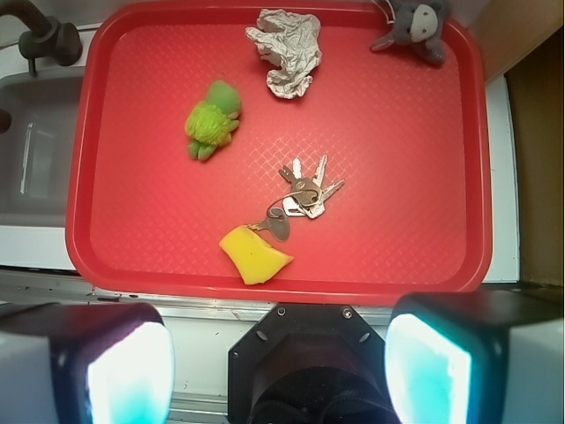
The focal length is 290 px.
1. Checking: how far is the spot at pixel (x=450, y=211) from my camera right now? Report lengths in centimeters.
29.6
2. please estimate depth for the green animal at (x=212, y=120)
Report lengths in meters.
0.288
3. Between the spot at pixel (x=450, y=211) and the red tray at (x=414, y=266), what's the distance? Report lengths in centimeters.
7.0
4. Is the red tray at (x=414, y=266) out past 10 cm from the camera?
yes
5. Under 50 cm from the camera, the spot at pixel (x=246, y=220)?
yes
